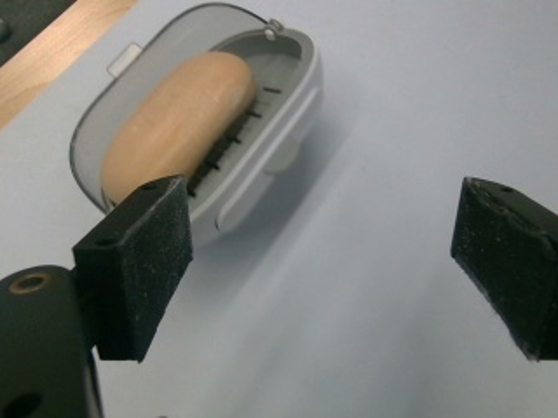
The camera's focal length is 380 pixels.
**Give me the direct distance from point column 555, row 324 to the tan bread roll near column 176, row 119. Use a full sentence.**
The straight-line distance between point column 555, row 324 and the tan bread roll near column 176, row 119 is 14.7 cm.

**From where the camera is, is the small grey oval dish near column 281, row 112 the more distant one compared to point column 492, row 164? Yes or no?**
no

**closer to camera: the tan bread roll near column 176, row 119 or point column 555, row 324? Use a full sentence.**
Looking at the tan bread roll near column 176, row 119 and point column 555, row 324, what sits nearer the lens is point column 555, row 324.

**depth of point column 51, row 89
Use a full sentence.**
Seen from the camera, point column 51, row 89 lies at a depth of 25.3 cm.

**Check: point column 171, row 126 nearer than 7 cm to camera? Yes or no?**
no

